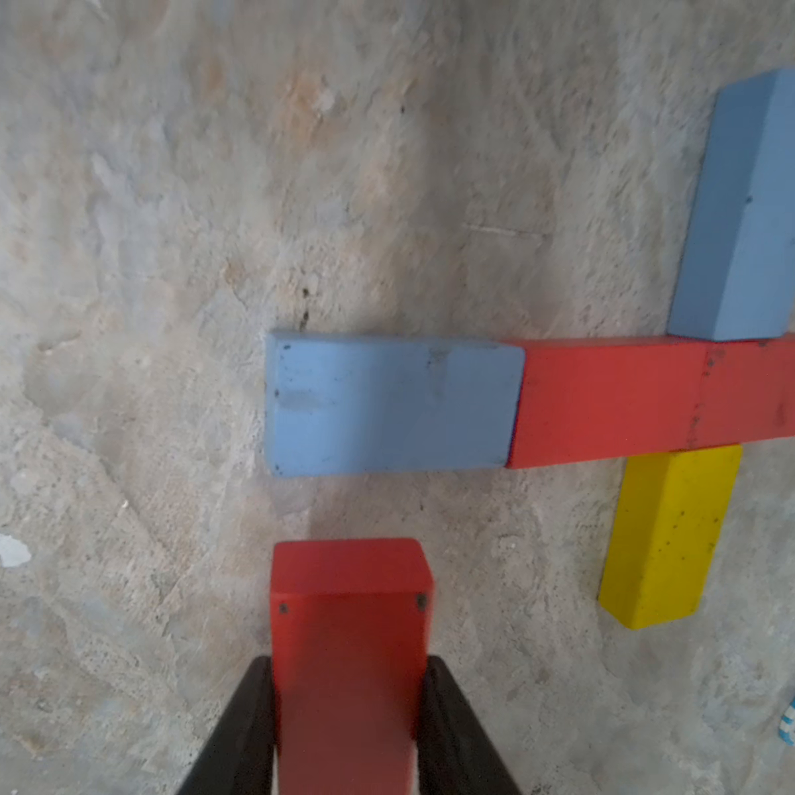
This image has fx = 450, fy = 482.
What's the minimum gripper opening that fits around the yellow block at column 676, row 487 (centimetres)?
Something like 3.4 centimetres.
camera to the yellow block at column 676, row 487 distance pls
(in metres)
0.139 metres or so.
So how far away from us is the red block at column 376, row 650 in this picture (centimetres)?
About 7.9 centimetres from the camera.
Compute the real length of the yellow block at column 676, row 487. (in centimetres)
That's around 5.9 centimetres.
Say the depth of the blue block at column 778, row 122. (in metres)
I'd estimate 0.111 metres.
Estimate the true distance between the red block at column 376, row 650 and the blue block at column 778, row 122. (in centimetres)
The distance is about 15.2 centimetres.
